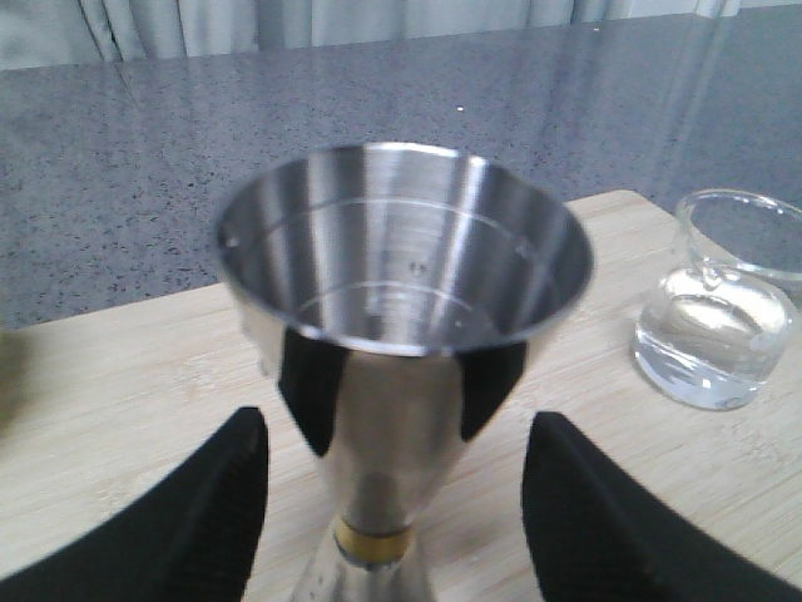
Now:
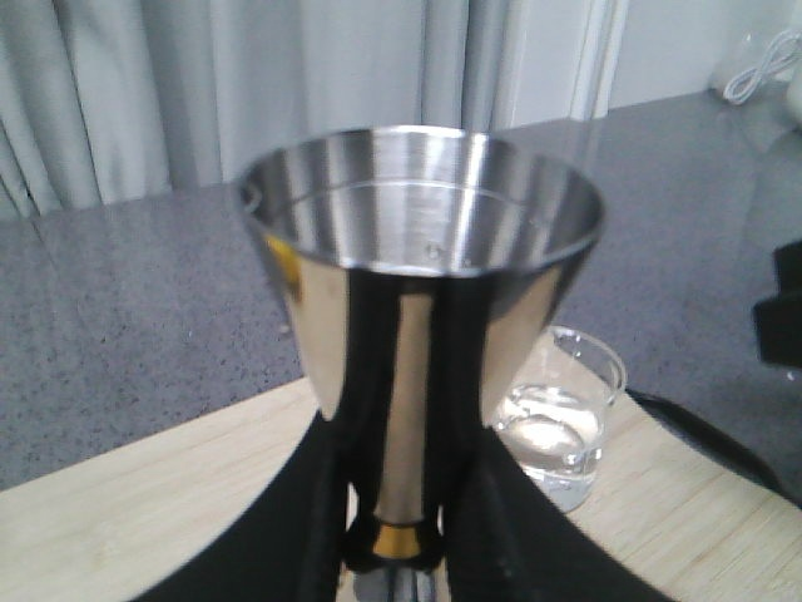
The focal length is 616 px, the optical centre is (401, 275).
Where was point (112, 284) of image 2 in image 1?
[198, 132]
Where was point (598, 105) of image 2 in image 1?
[727, 6]
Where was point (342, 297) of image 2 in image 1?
moved
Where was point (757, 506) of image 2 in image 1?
out of view
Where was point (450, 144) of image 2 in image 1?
moved
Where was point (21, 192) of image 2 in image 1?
[105, 33]
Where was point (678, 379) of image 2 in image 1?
out of view
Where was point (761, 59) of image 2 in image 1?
out of view
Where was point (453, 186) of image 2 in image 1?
moved
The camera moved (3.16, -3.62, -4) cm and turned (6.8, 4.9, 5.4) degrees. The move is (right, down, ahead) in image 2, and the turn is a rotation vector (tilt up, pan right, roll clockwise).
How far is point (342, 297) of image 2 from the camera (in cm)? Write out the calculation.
In image 1: it moved, so can't triangulate
Depth by eye ≈ 6.3 cm
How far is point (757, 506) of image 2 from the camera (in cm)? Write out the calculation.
In image 1: out of view, so can't triangulate
Depth by eye ≈ 26.6 cm
